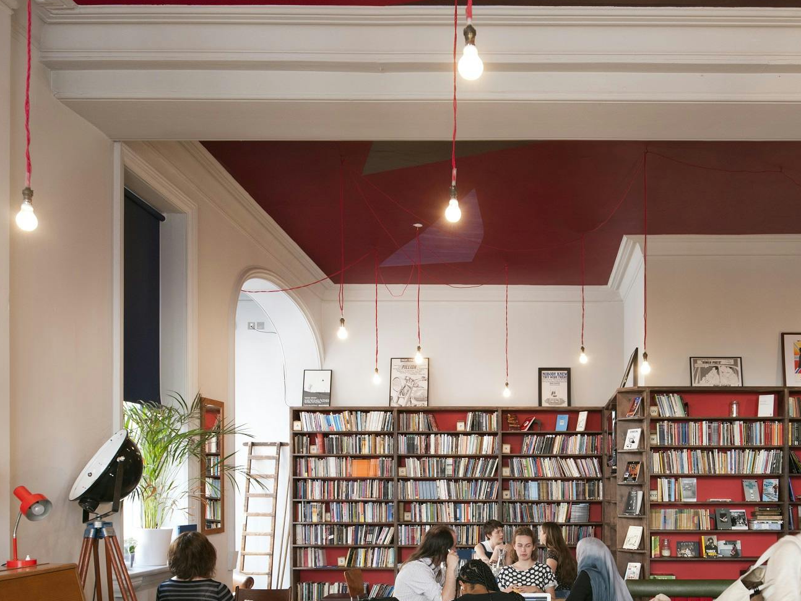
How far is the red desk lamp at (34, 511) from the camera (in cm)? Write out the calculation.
Edge pixels: (27, 487), (17, 570)
True size ≈ 36.6 cm
Size in pixels = √((27 - 17)² + (570 - 487)²) = 84 px
Focal length ≈ 1170 px
Distance = focal length × true size / size in pixels = 1170 × 36.6 / 84 = 509.8 cm
